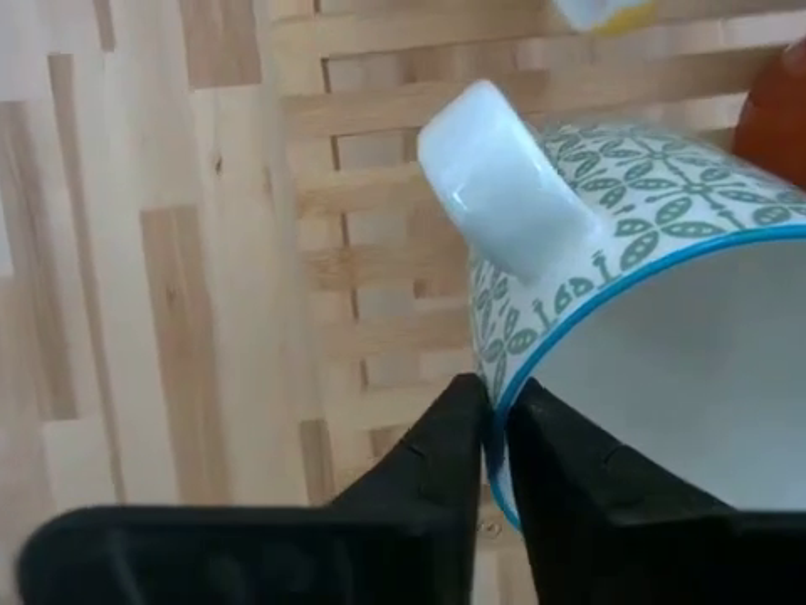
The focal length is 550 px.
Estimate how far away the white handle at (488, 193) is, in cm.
8.7
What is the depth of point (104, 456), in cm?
35.2
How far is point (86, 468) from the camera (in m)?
0.352
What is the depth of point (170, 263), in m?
0.345
